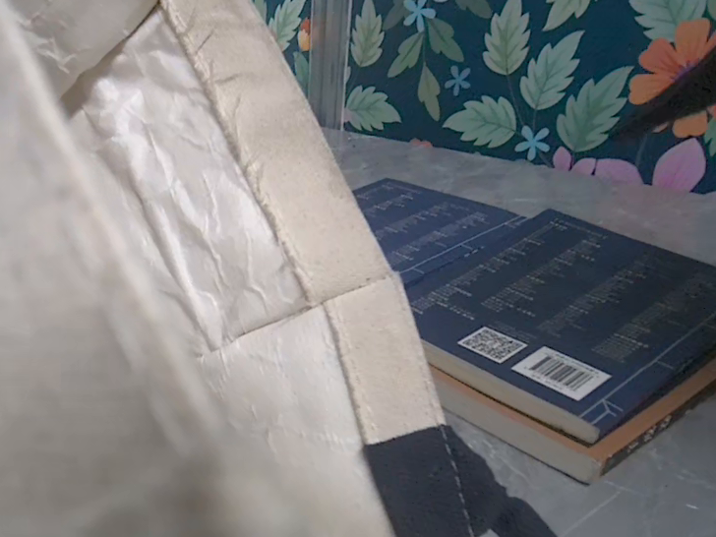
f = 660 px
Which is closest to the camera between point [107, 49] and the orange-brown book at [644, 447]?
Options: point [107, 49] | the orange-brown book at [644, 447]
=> point [107, 49]
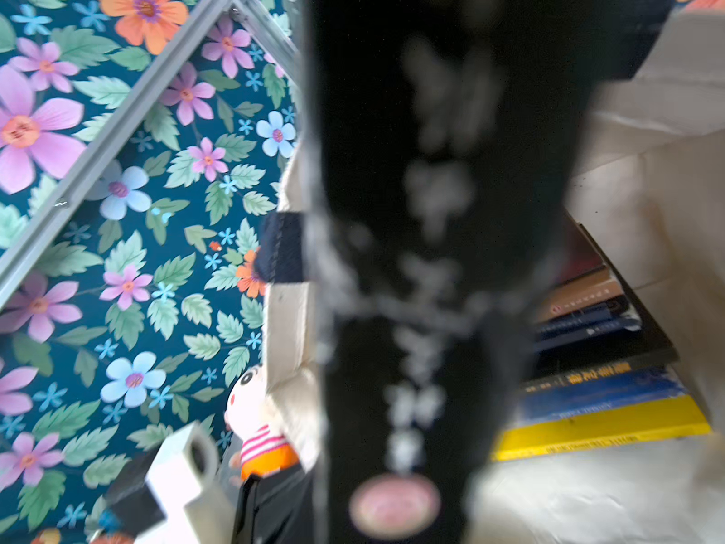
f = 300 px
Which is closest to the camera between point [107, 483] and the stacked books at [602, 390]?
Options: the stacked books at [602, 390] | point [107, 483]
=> the stacked books at [602, 390]
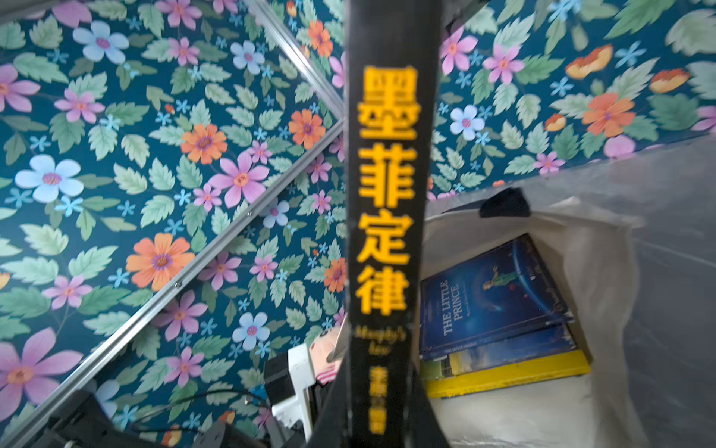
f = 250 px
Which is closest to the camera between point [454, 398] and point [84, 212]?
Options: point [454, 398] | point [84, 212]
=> point [454, 398]
